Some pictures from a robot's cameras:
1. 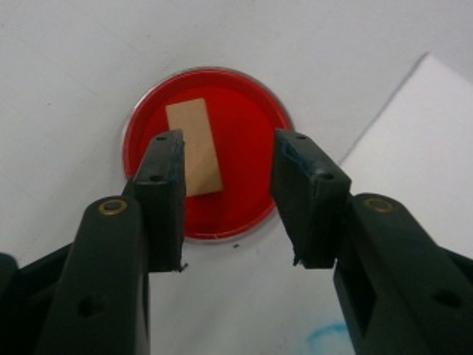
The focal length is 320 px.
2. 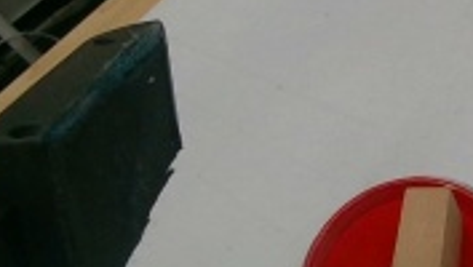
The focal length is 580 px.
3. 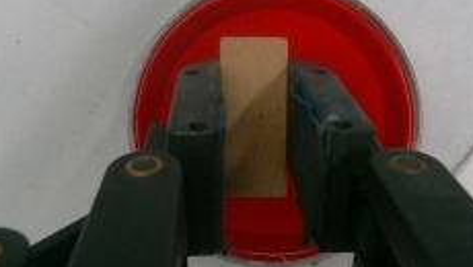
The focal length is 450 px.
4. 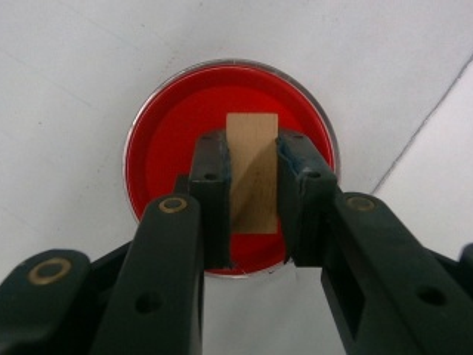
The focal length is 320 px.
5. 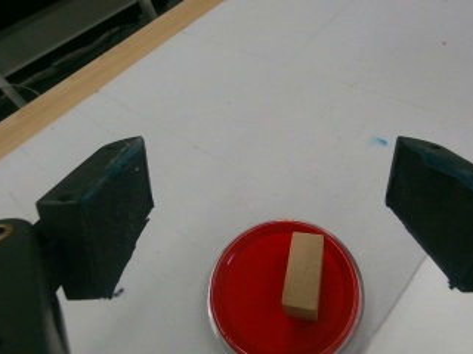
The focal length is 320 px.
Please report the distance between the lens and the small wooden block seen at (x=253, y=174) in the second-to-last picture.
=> Approx. 10 cm.
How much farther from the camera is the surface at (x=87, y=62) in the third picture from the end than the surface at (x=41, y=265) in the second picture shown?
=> 6 cm.
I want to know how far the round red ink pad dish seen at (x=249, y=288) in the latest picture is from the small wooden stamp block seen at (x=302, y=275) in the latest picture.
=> Approx. 4 cm.
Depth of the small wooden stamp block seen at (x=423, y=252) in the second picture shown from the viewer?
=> Approx. 17 cm.
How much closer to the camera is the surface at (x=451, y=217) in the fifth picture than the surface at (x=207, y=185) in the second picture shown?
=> 21 cm.
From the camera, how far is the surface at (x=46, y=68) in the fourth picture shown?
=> Approx. 13 cm.
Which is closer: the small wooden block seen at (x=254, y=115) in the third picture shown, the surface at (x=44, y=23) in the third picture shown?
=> The small wooden block seen at (x=254, y=115) in the third picture shown.
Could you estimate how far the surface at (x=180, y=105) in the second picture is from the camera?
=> Approx. 33 cm.
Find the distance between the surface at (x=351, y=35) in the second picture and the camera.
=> Approx. 30 cm.
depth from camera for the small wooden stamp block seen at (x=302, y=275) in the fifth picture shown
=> Approx. 14 cm.
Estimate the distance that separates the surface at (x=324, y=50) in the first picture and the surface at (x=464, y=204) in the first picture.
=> Approx. 10 cm.
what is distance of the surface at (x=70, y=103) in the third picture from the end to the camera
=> Approx. 14 cm.
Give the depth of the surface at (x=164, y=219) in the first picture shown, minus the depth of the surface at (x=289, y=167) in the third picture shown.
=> -3 cm.
